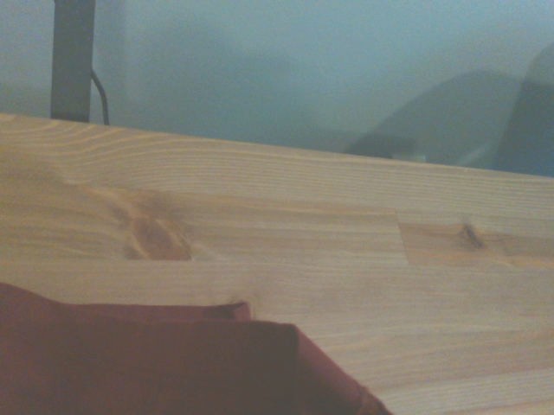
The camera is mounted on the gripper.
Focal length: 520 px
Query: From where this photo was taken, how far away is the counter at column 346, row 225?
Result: About 35.7 centimetres.
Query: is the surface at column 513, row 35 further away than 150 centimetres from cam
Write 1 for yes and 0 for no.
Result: 0
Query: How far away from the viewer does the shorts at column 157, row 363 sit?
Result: About 26.0 centimetres.
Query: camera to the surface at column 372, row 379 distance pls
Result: About 30.8 centimetres.
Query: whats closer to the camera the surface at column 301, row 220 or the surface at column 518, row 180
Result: The surface at column 301, row 220.
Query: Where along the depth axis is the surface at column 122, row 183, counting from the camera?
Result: About 30.6 centimetres.
